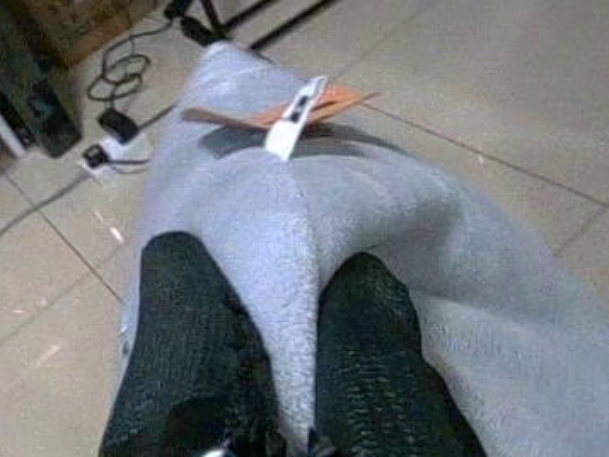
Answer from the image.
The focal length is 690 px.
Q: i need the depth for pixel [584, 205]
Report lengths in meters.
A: 0.968 m
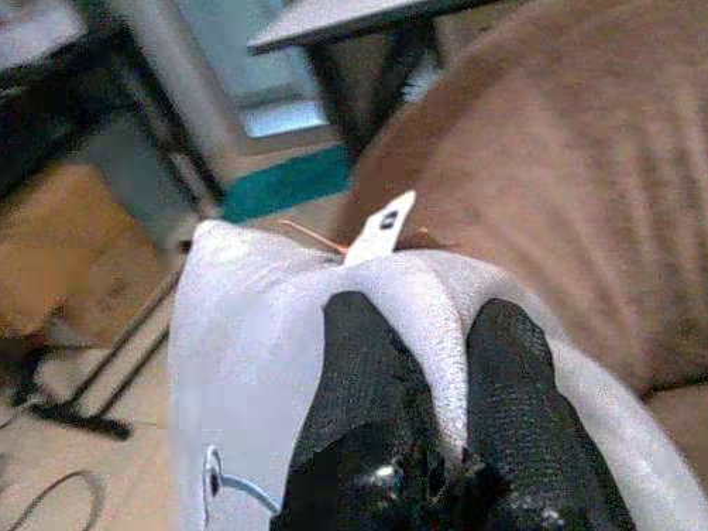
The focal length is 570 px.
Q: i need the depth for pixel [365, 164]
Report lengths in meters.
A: 0.492 m
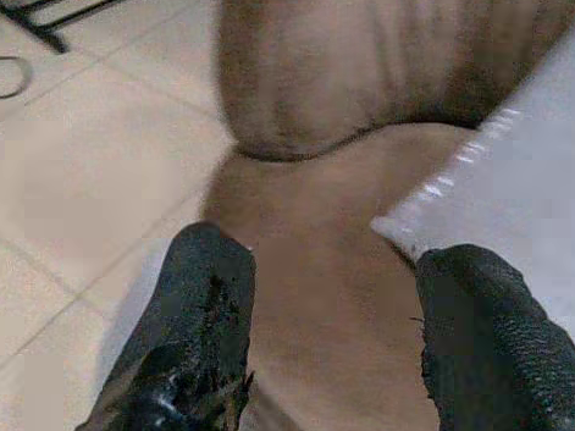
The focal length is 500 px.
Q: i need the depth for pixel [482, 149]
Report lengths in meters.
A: 0.446 m
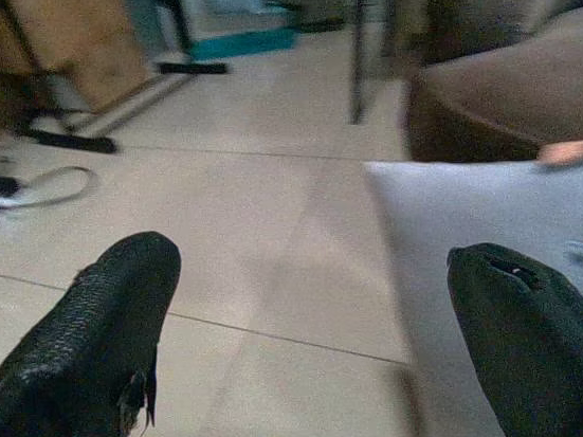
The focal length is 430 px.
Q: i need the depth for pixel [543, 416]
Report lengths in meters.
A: 0.069 m
